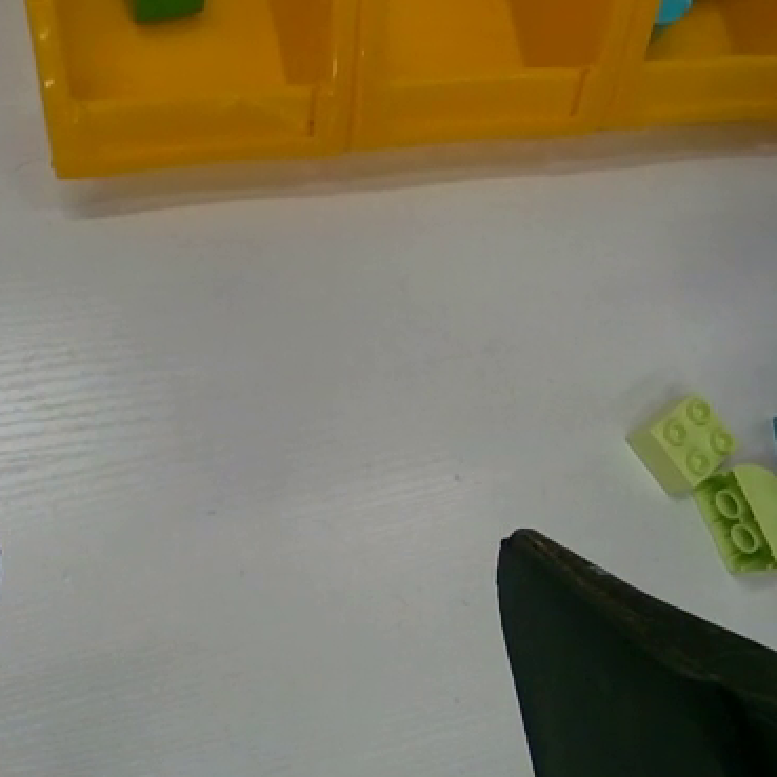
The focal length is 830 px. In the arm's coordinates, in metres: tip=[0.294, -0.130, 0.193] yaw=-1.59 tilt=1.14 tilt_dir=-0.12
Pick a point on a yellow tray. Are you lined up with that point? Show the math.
Yellow tray: pixel (333, 43)
Where the gripper would land if it went straight down: (165, 604)
Offset right in the image ≈ 0.051 m
Offset up in the image ≈ 0.205 m
Image right, in the arm's axes = (cos(yaw), sin(yaw)) = (cos(-1.59), sin(-1.59)) = (-0.019, -1.000)
Image up, in the arm's axes = (-sin(yaw), cos(yaw)) = (1.000, -0.019)
Move = offset right × image right + offset up × image up = 0.051 × (-0.019, -1.000) + 0.205 × (1.000, -0.019) = (0.204, -0.055) m
Target = tip + move = (0.294, -0.130) + (0.204, -0.055) = (0.498, -0.185) m
Length of the move = √(0.204² + (-0.055)²) = 0.211 m
Lined up (within 0.02 m)? 0.211 ≥ 0.02, so no
